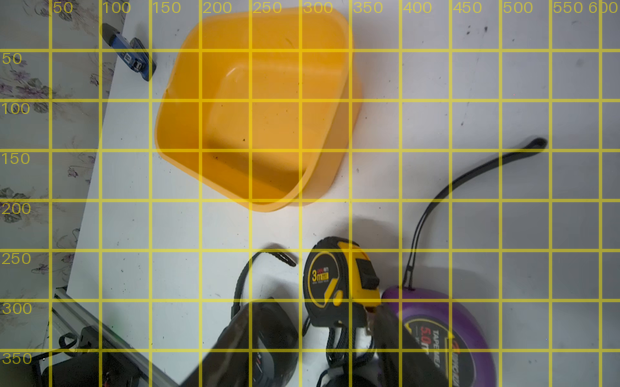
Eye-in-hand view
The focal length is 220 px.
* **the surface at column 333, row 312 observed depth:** 5.7 in
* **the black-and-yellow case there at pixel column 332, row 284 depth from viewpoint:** 5.9 in
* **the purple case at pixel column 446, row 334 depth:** 5.2 in
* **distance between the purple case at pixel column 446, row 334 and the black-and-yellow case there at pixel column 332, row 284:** 2.9 in
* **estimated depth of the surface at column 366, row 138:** 8.1 in
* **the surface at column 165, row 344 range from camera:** 11.9 in
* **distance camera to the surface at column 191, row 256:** 11.9 in
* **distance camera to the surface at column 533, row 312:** 5.5 in
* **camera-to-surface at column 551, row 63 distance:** 6.0 in
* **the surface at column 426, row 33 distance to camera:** 7.7 in
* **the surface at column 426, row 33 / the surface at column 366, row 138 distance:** 4.0 in
